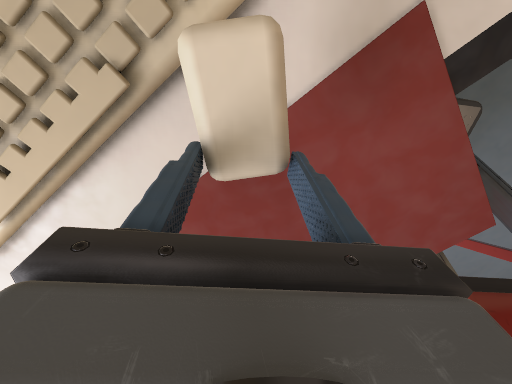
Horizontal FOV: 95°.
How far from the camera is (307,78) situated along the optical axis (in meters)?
0.277

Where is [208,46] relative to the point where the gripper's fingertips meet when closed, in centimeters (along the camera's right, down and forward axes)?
(-2.1, -6.0, -6.4)

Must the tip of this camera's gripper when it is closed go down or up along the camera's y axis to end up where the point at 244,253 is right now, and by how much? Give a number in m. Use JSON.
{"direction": "down", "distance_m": 0.048}

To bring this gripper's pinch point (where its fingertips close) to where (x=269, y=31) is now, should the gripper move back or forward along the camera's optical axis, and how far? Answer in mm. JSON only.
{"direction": "back", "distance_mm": 64}

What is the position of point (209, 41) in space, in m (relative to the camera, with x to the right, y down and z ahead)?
(-0.028, -0.091, 0.142)

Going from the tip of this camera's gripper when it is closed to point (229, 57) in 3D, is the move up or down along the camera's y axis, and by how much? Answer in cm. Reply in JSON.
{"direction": "up", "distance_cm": 5.5}

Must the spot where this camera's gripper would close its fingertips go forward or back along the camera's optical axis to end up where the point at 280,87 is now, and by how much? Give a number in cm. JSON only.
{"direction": "back", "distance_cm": 4.7}

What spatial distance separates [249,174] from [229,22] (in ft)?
0.329

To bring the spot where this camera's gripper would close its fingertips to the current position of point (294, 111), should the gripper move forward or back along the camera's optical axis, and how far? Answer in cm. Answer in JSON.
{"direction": "forward", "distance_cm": 8.5}

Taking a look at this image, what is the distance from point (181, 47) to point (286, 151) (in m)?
0.098

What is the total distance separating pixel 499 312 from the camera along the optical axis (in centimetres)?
38.5

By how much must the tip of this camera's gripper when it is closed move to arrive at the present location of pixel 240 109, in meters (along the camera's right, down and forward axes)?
(-0.003, -0.028, -0.045)

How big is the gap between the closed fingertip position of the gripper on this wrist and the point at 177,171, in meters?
0.078

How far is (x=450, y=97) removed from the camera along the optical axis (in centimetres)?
29.2

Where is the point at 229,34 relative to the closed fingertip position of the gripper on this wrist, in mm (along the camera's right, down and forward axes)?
(-8, -66, -65)

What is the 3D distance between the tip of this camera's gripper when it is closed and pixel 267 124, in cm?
4.6

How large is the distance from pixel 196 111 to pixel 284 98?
6.2 centimetres

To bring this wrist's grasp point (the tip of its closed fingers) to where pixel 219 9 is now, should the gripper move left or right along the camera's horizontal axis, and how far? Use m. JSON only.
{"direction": "left", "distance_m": 0.026}

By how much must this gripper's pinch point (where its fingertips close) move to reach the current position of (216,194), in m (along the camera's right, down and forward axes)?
(-0.050, 0.032, 0.137)

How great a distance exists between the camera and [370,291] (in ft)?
0.225
